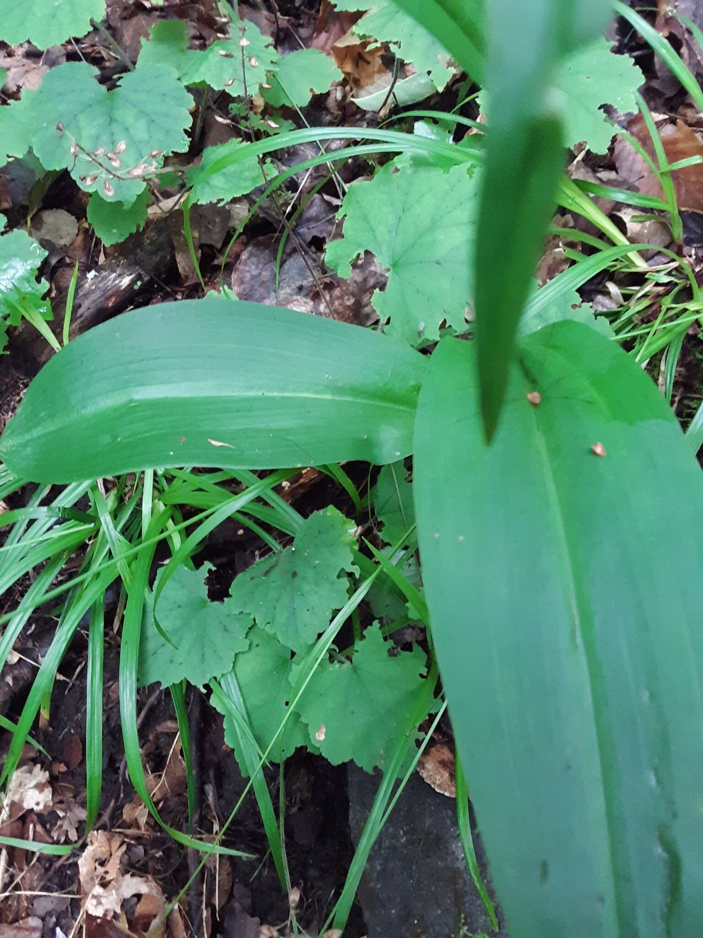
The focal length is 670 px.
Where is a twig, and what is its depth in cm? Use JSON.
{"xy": [276, 200], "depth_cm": 33.3}
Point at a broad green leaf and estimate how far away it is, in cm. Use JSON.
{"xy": [413, 245], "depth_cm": 26.7}
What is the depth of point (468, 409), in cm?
17.7
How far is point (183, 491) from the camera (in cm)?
29.5
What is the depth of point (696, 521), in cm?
15.9
